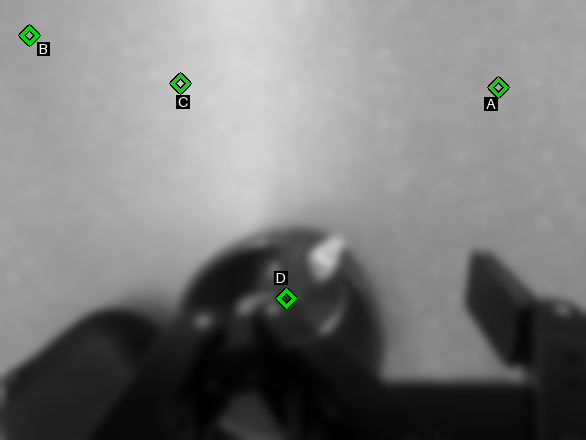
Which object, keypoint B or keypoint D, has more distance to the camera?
Keypoint B
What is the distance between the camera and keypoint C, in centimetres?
25.9 centimeters
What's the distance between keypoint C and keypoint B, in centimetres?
9.6 centimeters
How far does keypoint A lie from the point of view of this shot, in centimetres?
23.7 centimeters
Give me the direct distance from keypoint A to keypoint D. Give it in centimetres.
18.1 centimeters
